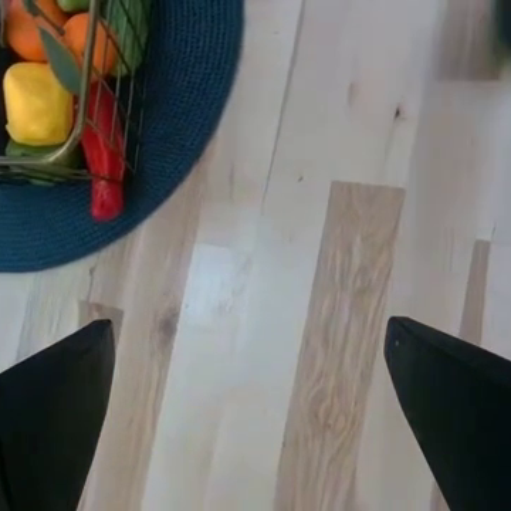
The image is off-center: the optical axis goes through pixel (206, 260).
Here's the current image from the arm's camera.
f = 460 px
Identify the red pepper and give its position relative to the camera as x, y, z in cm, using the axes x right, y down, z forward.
(-7.1, -8.7, 31.7)
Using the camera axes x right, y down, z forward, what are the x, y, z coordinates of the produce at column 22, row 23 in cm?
(-12.5, -16.0, 30.8)
